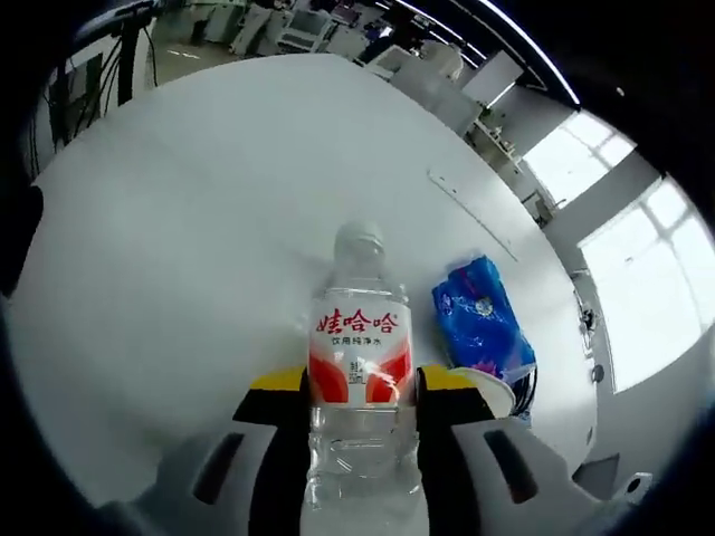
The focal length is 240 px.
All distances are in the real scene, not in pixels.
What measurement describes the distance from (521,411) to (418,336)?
191 mm

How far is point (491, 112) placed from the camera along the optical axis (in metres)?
2.578

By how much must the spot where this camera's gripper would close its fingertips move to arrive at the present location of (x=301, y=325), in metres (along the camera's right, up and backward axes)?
(-0.040, 0.010, -0.027)

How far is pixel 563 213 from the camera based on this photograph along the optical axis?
220.7cm

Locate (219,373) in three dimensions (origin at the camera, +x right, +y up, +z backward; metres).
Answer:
(-0.084, -0.063, -0.108)

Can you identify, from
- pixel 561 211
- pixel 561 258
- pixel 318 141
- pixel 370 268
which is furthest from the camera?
pixel 561 211

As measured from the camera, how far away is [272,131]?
22.8 cm

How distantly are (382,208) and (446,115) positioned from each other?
0.989m

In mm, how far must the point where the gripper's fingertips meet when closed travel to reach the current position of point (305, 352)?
41

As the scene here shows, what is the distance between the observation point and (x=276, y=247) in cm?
16.8

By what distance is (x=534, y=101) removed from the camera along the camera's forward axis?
10.917 ft

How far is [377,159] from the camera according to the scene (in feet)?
1.027

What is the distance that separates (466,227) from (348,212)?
0.237m

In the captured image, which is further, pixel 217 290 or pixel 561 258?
pixel 561 258

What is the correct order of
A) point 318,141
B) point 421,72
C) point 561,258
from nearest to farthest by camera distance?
point 318,141
point 421,72
point 561,258

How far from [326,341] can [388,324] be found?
0.091ft

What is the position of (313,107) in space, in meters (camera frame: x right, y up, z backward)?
(-0.080, 0.247, -0.304)

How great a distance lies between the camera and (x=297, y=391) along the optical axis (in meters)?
0.084

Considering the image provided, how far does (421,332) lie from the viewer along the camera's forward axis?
0.678 ft

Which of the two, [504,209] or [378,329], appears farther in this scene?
[504,209]

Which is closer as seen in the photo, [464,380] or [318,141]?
[464,380]

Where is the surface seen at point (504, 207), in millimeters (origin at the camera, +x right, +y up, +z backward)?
(437, 182, -627)

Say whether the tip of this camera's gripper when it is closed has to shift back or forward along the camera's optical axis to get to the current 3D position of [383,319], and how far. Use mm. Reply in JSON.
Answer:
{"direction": "back", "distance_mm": 23}

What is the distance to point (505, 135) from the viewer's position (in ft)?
13.295

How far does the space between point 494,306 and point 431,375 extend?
13.3 cm

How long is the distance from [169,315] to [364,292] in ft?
0.392

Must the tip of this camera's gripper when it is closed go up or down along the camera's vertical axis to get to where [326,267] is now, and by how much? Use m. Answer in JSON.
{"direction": "up", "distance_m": 0.049}
